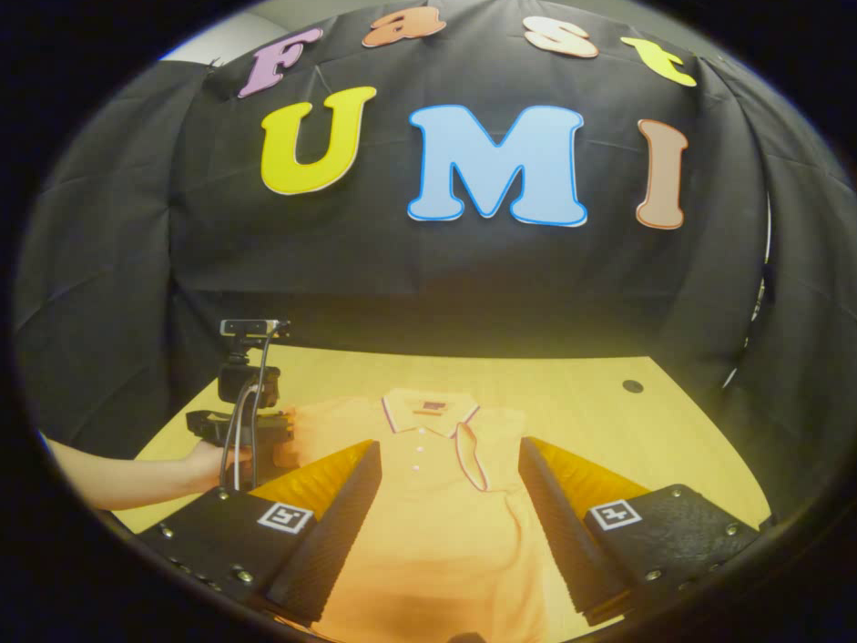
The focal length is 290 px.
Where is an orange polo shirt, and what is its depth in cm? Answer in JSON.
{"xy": [425, 539], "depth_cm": 25.8}
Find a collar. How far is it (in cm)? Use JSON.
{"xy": [425, 409], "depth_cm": 49.0}
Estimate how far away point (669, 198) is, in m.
0.444
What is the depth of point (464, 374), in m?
0.605
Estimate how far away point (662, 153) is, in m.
0.394
